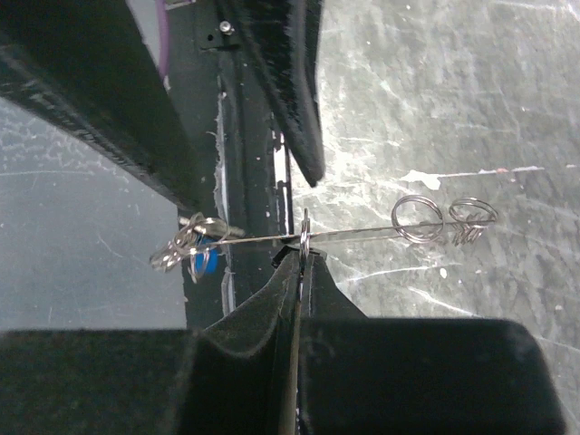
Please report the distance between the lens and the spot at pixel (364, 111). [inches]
Somewhere near 13.7 inches.
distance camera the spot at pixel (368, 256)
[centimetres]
Close to 35.3 centimetres.
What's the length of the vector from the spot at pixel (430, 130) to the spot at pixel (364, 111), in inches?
Close to 2.4 inches.
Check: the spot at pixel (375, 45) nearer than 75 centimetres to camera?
Yep.
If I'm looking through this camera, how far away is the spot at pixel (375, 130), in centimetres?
Depth: 34.7 centimetres.
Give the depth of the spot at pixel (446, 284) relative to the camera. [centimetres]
Close to 33.2 centimetres.
